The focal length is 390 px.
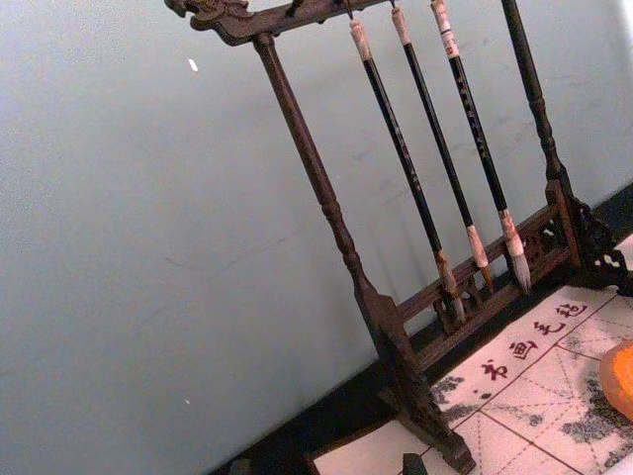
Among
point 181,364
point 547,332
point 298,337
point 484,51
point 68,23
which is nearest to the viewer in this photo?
point 68,23

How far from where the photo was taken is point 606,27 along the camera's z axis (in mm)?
501

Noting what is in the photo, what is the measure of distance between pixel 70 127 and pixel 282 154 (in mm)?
178

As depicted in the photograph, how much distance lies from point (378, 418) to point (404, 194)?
0.23 meters

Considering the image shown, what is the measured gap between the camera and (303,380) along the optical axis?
0.41 meters

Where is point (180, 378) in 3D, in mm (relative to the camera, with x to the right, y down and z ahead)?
(-131, 140, 370)

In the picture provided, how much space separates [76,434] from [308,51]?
411mm

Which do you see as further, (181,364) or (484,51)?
(484,51)

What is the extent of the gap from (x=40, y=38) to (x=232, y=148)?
166mm

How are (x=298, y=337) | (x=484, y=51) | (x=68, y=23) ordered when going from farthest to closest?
(x=484, y=51) → (x=298, y=337) → (x=68, y=23)

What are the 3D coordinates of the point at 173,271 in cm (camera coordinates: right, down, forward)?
(-13.2, 3.7, 35.5)

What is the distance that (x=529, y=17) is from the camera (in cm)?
45.6

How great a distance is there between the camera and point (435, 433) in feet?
0.90

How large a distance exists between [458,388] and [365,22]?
1.153ft

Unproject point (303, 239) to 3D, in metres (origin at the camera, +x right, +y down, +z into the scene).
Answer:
(-0.015, 0.008, 0.395)

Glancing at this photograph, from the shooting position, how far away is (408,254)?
442mm

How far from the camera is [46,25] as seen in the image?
297mm

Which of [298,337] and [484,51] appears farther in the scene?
[484,51]

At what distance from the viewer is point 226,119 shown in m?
0.35

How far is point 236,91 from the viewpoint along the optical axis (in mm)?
353

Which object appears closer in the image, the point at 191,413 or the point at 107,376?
the point at 107,376

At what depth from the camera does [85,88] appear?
1.024 ft

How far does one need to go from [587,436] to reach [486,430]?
0.06m
